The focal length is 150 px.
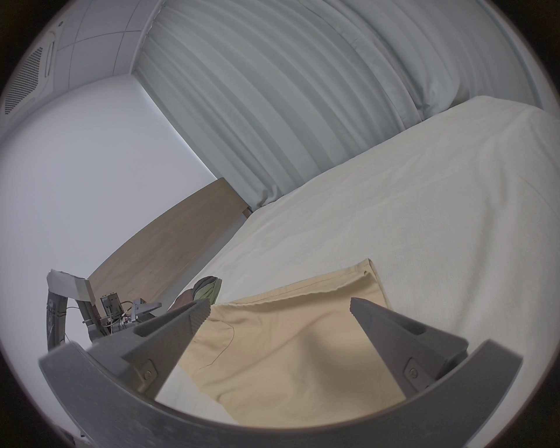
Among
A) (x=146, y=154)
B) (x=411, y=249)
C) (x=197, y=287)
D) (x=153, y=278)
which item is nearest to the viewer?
(x=411, y=249)

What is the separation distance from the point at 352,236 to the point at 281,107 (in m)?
0.96

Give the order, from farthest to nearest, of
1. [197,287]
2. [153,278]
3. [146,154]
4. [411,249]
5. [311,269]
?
[146,154], [153,278], [197,287], [311,269], [411,249]

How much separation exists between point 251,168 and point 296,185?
1.321 ft

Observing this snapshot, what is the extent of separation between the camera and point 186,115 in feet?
3.43

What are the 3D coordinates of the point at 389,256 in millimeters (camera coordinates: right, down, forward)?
(166, 47, 193)

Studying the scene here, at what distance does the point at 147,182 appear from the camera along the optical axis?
939 mm

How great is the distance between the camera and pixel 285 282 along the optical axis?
312 millimetres

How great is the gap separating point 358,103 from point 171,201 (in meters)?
1.46

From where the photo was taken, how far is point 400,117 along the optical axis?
0.59 metres

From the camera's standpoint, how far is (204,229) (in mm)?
1106

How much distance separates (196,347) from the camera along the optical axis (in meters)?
0.25

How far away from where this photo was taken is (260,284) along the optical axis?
0.37 meters

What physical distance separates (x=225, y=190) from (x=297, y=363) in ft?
4.58

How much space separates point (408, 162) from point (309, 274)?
0.44 m

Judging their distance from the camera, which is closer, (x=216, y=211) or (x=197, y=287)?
(x=197, y=287)

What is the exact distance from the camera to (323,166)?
0.99 metres

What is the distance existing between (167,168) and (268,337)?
4.774ft

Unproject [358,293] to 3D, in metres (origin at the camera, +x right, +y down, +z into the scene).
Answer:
(0.104, 0.089, 0.173)

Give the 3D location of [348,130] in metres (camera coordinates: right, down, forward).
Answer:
(0.419, -0.564, 0.764)

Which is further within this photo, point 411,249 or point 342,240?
point 342,240

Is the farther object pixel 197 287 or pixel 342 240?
pixel 197 287

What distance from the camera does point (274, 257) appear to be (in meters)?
0.45
